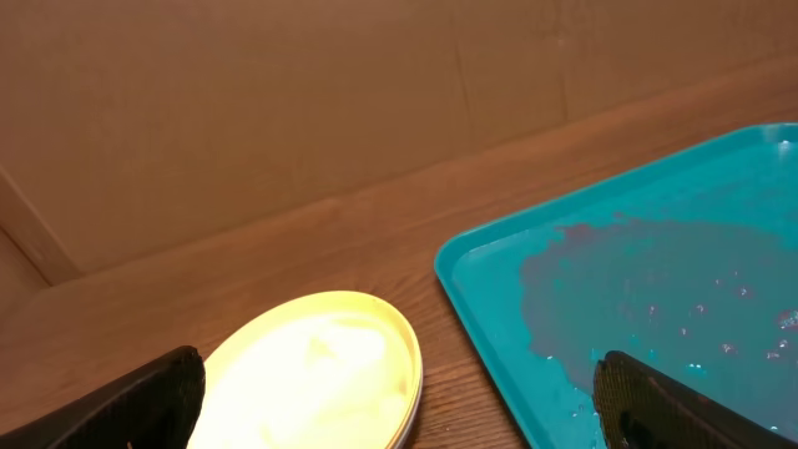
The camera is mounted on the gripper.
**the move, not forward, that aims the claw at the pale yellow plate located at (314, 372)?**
0.067 m left, 0.175 m down

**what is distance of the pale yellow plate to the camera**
0.324 m

